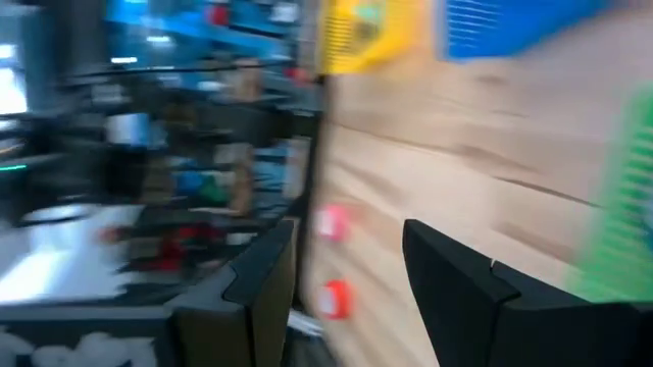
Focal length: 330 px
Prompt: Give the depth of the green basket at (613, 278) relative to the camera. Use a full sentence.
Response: From the viewpoint of this photo, the green basket is 20.2 cm away.

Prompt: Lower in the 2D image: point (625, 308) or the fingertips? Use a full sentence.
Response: Point (625, 308) is lower in the 2D image.

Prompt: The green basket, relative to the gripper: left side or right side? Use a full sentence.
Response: Relative to the end effector, the green basket falls on the right.

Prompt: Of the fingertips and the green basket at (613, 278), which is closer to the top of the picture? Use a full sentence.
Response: The fingertips are closer to the top edge than the green basket at (613, 278).

